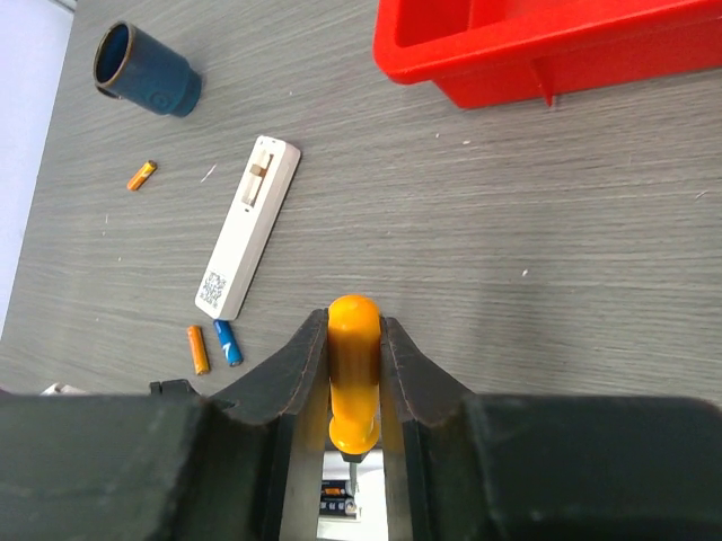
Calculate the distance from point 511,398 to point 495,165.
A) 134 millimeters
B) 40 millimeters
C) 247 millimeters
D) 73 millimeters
C) 247 millimeters
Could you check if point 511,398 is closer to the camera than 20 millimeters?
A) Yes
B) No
B) No
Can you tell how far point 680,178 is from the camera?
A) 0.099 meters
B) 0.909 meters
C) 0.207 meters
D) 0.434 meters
C) 0.207 meters
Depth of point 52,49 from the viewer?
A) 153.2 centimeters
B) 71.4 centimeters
B) 71.4 centimeters
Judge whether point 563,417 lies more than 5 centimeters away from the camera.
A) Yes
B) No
B) No
